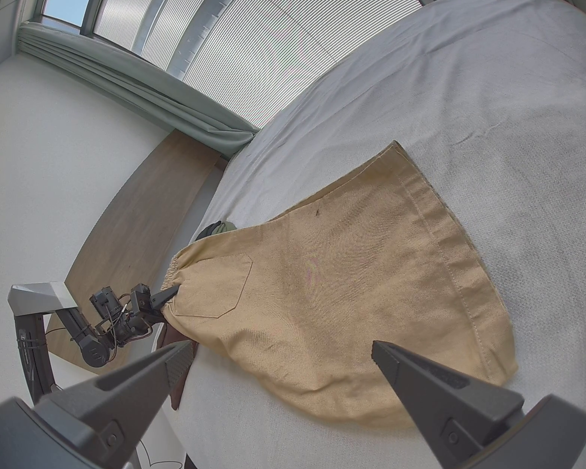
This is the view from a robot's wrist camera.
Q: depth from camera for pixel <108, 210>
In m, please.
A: 0.731 m
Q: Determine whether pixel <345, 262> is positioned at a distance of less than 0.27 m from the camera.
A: yes
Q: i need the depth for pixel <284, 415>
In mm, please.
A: 154 mm
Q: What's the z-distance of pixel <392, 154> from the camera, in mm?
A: 212 mm
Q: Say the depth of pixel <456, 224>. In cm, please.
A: 13.6 cm
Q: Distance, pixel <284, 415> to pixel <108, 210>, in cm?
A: 112.9 cm
